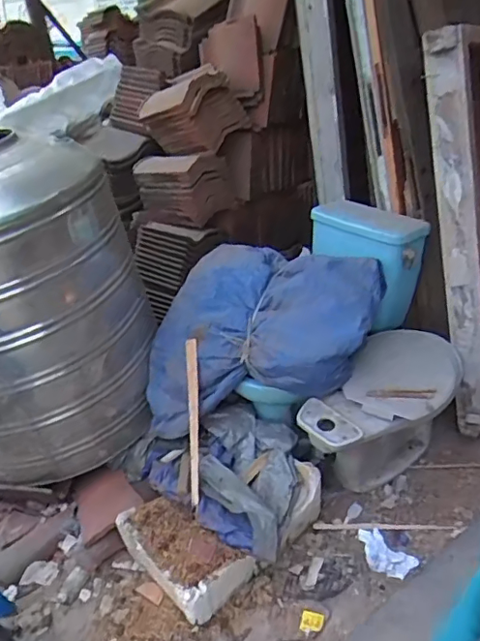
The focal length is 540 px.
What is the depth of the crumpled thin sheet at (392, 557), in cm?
163.4
